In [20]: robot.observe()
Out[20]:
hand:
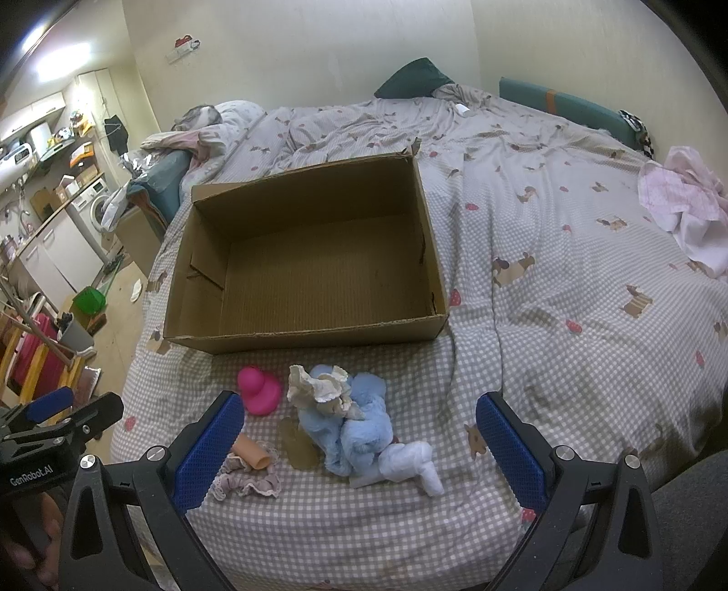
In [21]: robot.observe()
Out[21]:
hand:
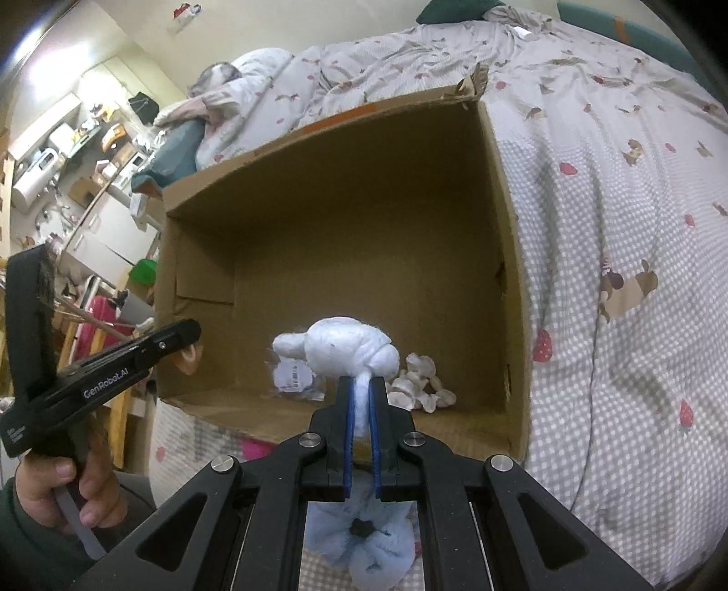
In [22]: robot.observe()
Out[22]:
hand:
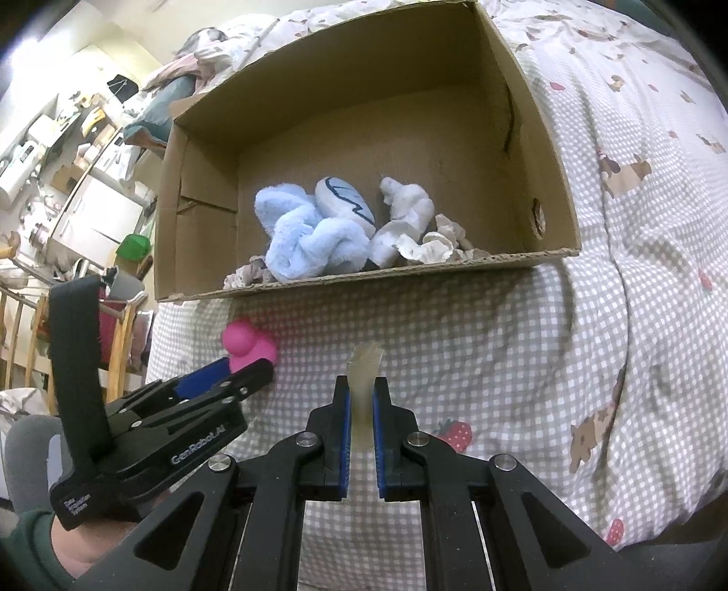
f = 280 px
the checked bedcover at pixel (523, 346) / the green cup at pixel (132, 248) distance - 228.5 cm
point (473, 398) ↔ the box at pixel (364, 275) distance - 9.7 cm
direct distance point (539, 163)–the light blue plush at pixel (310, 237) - 13.4 cm
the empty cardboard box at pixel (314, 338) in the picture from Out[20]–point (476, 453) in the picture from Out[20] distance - 17.2 cm
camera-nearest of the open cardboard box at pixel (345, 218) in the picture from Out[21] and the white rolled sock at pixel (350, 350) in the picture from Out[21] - the white rolled sock
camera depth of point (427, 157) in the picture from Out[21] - 16.4 cm
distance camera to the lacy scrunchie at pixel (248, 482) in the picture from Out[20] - 20.3 cm
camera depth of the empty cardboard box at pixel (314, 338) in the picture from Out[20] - 24.9 cm
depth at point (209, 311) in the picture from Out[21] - 27.1 cm
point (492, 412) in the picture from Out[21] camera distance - 16.5 cm
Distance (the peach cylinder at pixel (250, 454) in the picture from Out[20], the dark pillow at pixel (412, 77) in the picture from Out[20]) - 168.2 cm
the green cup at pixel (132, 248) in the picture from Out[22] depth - 149.4 cm
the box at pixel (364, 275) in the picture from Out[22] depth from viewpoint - 12.4 cm
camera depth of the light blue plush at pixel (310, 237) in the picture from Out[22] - 15.5 cm
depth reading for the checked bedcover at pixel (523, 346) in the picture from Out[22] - 14.4 cm
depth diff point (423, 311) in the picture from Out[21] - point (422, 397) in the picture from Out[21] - 3.3 cm
